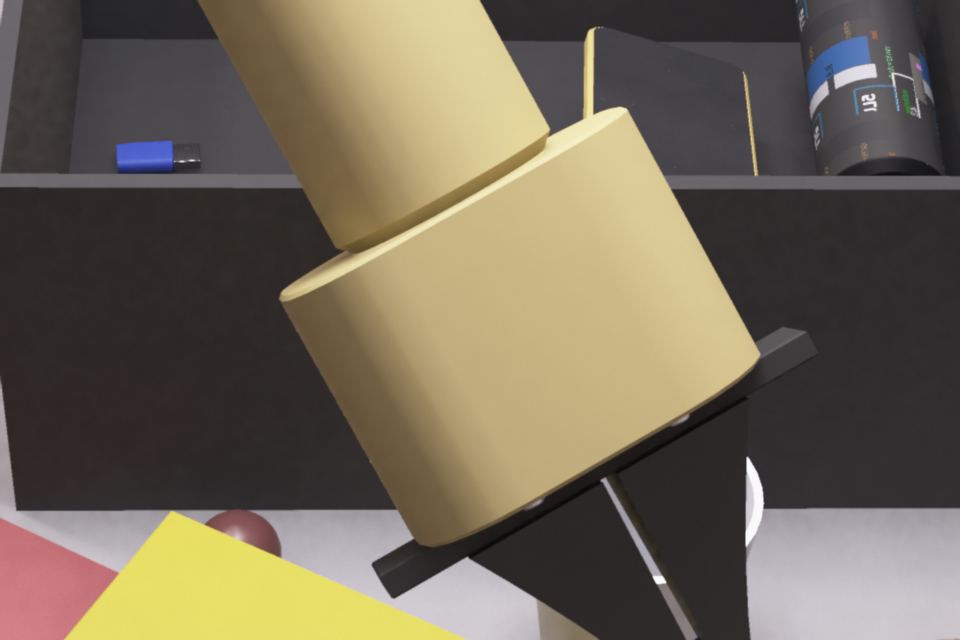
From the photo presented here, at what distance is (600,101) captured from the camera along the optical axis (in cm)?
117.4

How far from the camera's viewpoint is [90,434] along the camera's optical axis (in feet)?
3.573

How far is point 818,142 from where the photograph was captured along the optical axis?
119.8 centimetres

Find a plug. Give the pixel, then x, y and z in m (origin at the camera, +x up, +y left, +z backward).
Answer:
(156, 157), at (0.072, 0.143, -1.254)

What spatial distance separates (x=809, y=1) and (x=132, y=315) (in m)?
0.364

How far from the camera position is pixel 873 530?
1126 mm

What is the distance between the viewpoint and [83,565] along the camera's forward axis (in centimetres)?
109.5

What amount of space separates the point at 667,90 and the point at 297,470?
0.238m

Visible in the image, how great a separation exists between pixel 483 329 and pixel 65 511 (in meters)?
0.583

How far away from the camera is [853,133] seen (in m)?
1.179

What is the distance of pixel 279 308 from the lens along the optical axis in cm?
104.6

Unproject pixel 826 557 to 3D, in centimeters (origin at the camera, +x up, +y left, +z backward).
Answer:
(-9.3, -13.6, -111.5)

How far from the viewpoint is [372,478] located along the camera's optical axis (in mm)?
1112

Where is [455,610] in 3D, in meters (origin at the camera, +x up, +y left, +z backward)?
(-0.111, 0.009, -1.089)

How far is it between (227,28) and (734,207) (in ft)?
1.531

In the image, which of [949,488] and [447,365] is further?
[949,488]

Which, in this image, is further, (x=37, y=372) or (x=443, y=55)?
(x=37, y=372)

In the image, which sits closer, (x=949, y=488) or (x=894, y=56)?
(x=949, y=488)
